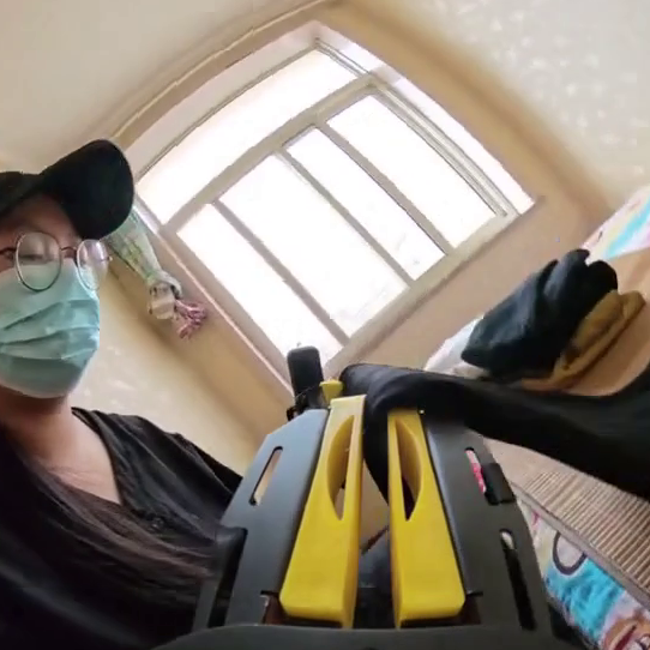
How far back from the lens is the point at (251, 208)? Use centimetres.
Its depth is about 175.9 cm.
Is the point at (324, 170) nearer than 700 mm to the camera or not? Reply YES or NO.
NO.
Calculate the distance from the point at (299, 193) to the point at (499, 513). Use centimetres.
I get 182.7 cm.
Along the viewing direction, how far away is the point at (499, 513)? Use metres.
The point at (499, 513) sits about 0.062 m away.
